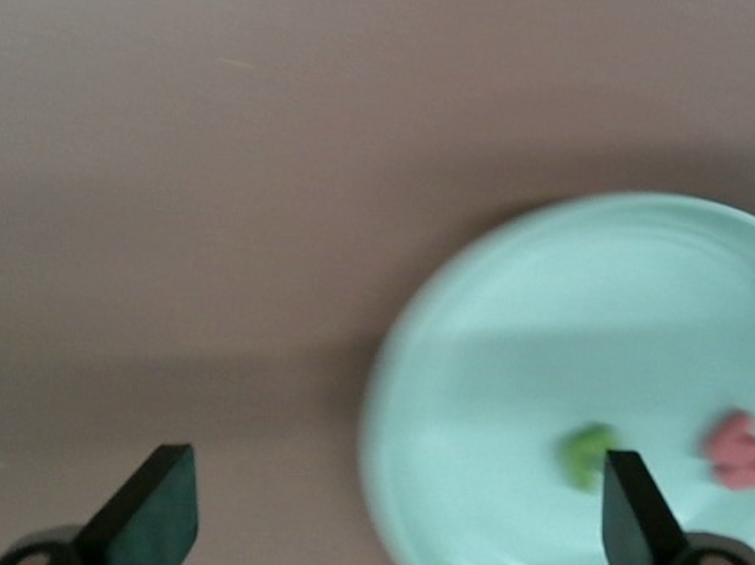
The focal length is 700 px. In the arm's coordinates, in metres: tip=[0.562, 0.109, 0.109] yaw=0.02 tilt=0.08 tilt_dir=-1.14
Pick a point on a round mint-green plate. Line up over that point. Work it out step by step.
Round mint-green plate: at (648, 316)
Where the gripper would land: (411, 327)
Gap right in the picture ~ 0.092 m
Gap up in the picture ~ -0.003 m
Picture right, in the arm's axes = (cos(yaw), sin(yaw)) = (cos(0.02), sin(0.02)) = (1.000, 0.020)
Picture up, in the arm's axes = (-sin(yaw), cos(yaw)) = (-0.020, 1.000)
Move = gap right * picture right + gap up * picture up = 0.092 * (1.000, 0.020) + (-0.003) * (-0.020, 1.000) = (0.092, -0.001) m
Goal = tip + move = (0.562, 0.109) + (0.092, -0.001) = (0.654, 0.108) m
Distance to move = sqrt(0.092**2 + (-0.001)**2) = 0.092 m
Already lined up (within 0.02 m)? 0.092 >= 0.02, so no
